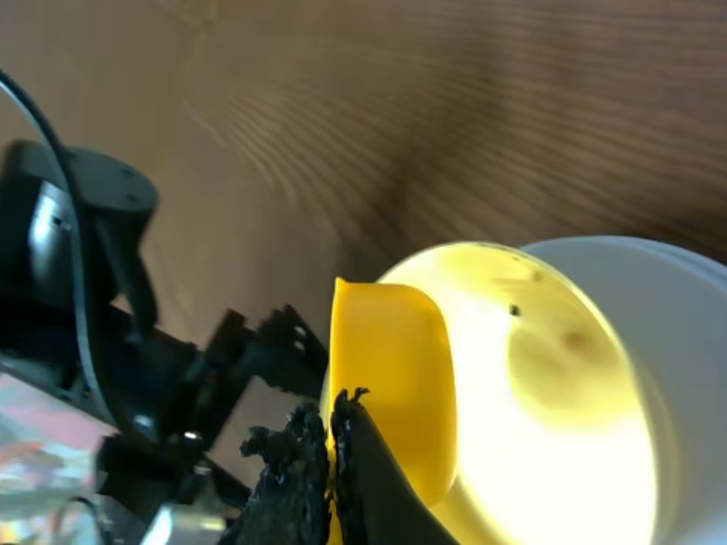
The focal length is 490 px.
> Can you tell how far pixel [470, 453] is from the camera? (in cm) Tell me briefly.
The distance between the lens and pixel [470, 453] is 19 cm.
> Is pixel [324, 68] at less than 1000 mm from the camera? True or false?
True
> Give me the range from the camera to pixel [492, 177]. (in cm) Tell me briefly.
Measured from the camera, pixel [492, 177] is 27 cm away.
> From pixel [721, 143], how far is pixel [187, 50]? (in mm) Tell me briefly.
The distance from pixel [721, 143] to pixel [187, 50] is 765 mm.
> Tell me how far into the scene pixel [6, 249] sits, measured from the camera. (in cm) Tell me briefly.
Pixel [6, 249] sits 20 cm from the camera.
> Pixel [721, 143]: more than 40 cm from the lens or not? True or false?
False
